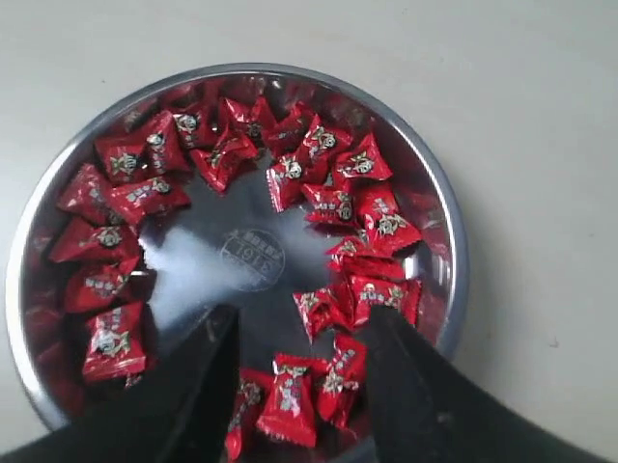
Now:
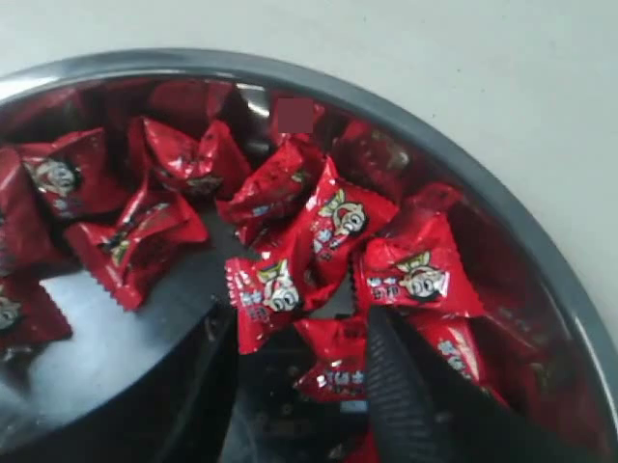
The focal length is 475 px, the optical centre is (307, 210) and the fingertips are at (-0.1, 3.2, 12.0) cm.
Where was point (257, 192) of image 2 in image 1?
[280, 127]
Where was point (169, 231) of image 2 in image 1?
[239, 150]
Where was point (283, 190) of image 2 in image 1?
[292, 127]
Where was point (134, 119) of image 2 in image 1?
[220, 97]
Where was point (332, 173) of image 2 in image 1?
[317, 119]
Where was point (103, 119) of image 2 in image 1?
[206, 98]
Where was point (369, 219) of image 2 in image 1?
[337, 142]
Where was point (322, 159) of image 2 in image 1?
[312, 114]
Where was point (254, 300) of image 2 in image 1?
[280, 176]
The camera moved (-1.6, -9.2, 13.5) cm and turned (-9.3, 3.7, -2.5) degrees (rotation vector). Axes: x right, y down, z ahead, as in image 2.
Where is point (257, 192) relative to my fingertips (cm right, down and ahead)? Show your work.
In image 1: (280, 127)
Lens distortion: small
Corrected for the turn = (280, 127) rotated by (9.3, -3.7, 2.5) degrees = (253, 42)
Shift in y = 42 - 192 = -150 px
Pixels from centre = 42 - 210 = -168 px
Depth = (focal length * move down - pixels from centre * move ahead) / shift = (475 * (-9.2) - (-168) * 13.5) / (-150) = (-4370 - (-2268)) / (-150) = -2102 / (-150) = 14.0 cm
Right of the camera = (x - centre x) * depth / focal length = (257 - 307) * 14.0 / 475 = -1.5 cm
Down from the camera = (y - centre y) * depth / focal length = (192 - 210) * 14.0 / 475 = -0.5 cm
Offset = (right, down, depth) - fingertips = (-1.5, -0.5, 14.0) - (-0.1, 3.2, 12.0) = (-1.4, -3.7, 2.0) cm
Between the fingers? no
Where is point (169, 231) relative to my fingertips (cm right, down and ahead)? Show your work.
In image 1: (239, 150)
Lens distortion: small
Corrected for the turn = (239, 150) rotated by (9.3, -3.7, 2.5) degrees = (209, 64)
Shift in y = 64 - 231 = -167 px
Pixels from centre = 64 - 210 = -146 px
Depth = (focal length * move down - pixels from centre * move ahead) / shift = (475 * (-9.2) - (-146) * 13.5) / (-167) = (-4370 - (-1971)) / (-167) = -2399 / (-167) = 14.4 cm
Right of the camera = (x - centre x) * depth / focal length = (169 - 307) * 14.4 / 475 = -4.2 cm
Down from the camera = (y - centre y) * depth / focal length = (231 - 210) * 14.4 / 475 = 0.6 cm
Offset = (right, down, depth) - fingertips = (-4.2, 0.6, 14.4) - (-0.1, 3.2, 12.0) = (-4.1, -2.6, 2.4) cm
Between the fingers? no
